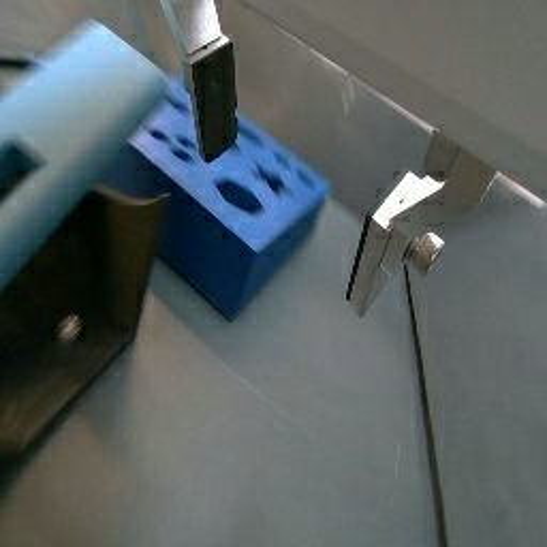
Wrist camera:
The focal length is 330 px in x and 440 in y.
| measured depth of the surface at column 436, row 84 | 6.2cm |
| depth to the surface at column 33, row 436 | 13.8cm |
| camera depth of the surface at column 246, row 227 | 24.4cm |
